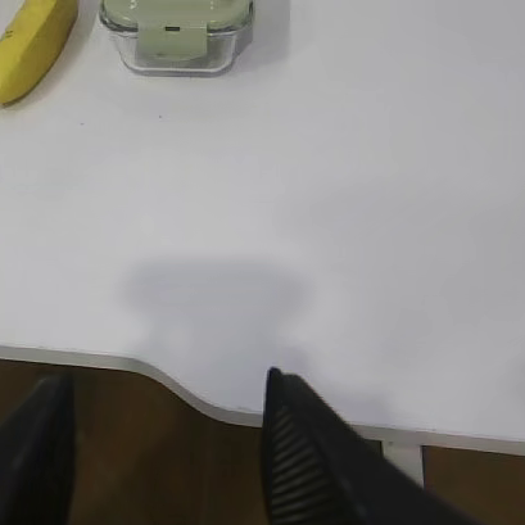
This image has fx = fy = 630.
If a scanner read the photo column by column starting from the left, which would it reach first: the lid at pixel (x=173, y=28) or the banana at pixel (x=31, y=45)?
The banana
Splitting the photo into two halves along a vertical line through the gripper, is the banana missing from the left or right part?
Right
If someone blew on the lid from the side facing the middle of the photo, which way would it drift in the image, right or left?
Left
